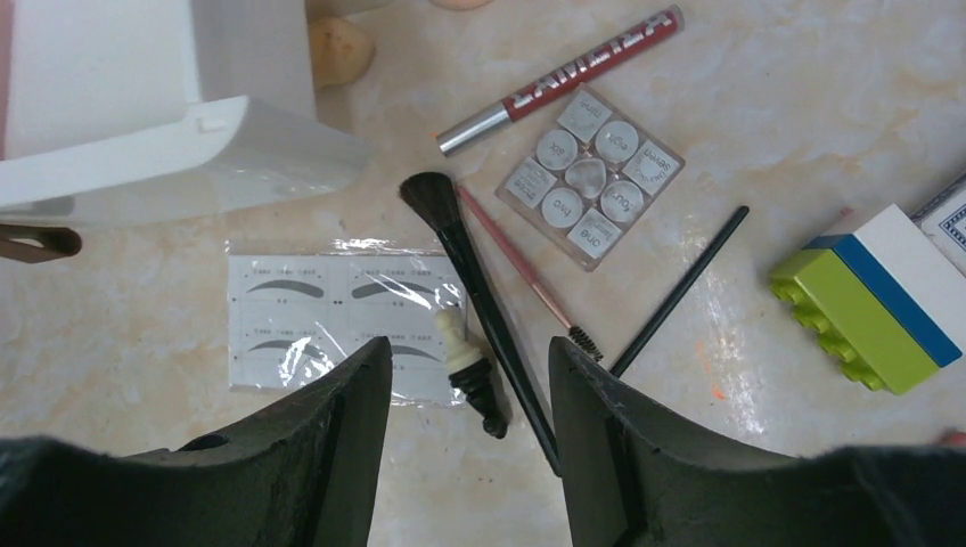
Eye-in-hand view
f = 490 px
The blue block lies at roughly 7.9 inches from the camera.
Measured along the approach axis, the fingertips are short of the thin black brush @ (427, 193) by 4.8 inches.
In the photo, the blue block is found to the right of the gripper.
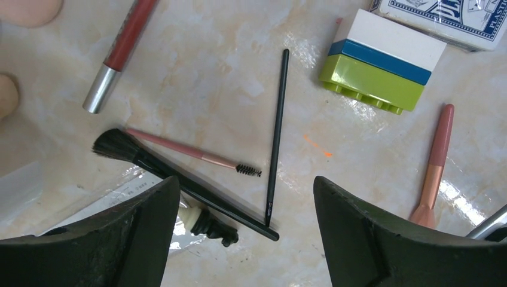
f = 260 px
The blue block lies at roughly 6.6 inches from the camera.
Measured along the approach axis, the fingertips are short of the thin black brush @ (115, 146) by 2.1 inches.
In the photo, the blue block is found to the right of the gripper.
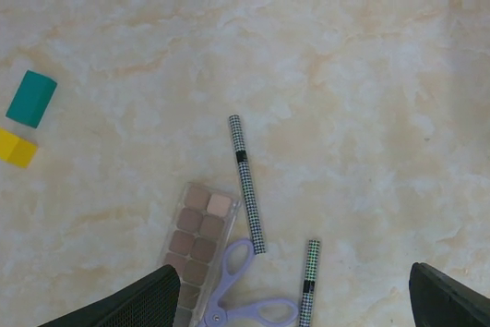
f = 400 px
The nude palette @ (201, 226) lies at roughly 14.0 inches from the camera.
Measured along the approach axis, the fingertips are short of the houndstooth pencil @ (312, 249) by 4.8 inches.
In the photo, the nude palette is found to the left of the gripper.
